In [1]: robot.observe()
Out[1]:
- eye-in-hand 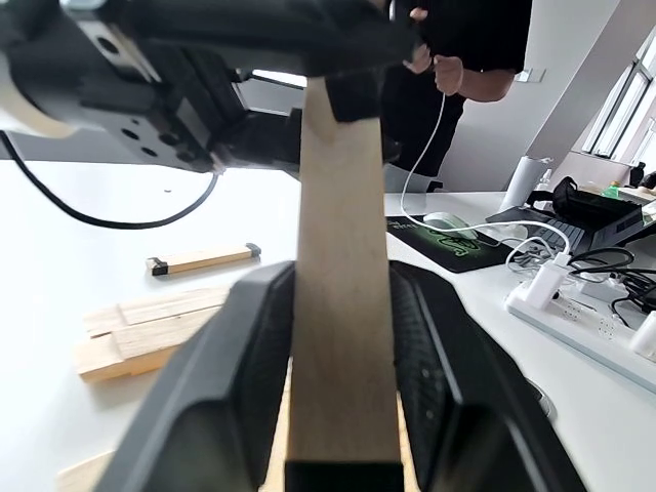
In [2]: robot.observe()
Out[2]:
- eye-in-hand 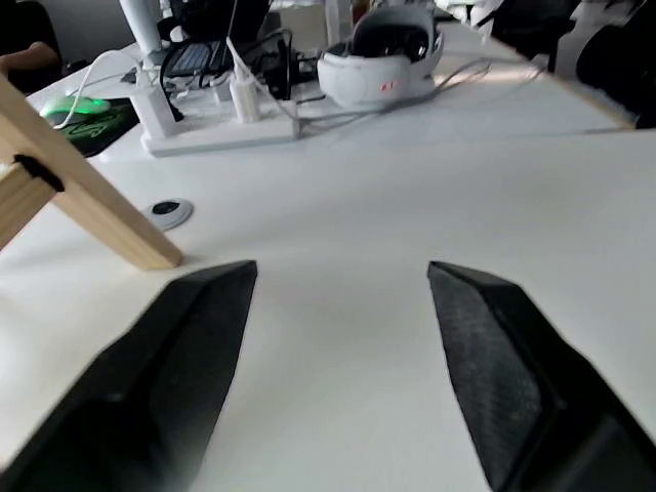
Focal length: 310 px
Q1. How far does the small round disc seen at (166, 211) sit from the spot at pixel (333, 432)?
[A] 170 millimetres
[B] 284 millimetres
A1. [B]

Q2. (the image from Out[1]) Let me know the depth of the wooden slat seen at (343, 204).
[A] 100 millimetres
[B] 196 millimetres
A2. [A]

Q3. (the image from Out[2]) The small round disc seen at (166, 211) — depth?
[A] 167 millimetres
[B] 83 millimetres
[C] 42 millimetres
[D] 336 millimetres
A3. [D]

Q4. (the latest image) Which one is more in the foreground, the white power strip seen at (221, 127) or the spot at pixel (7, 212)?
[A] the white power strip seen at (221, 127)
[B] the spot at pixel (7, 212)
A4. [B]

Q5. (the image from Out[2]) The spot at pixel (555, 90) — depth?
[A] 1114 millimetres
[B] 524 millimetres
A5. [B]

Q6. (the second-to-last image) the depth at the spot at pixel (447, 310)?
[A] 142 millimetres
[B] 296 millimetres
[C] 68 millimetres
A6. [C]

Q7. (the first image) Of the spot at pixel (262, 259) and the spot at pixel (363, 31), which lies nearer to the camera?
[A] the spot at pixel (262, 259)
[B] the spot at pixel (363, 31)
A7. [B]

